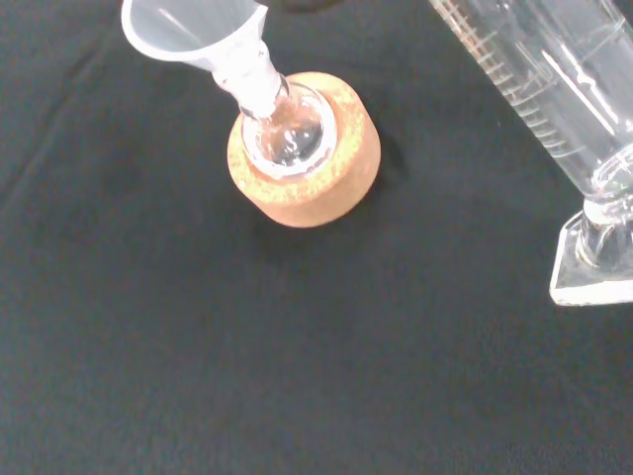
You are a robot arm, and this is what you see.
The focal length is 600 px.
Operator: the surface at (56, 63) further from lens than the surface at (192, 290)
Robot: yes
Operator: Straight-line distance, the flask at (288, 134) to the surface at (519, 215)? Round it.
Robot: Best guess: 12 cm.
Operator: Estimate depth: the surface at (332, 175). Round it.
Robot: Depth: 31 cm.
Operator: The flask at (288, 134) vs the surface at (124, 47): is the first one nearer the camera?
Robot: yes
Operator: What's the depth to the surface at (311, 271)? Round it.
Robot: Somewhere near 32 cm.
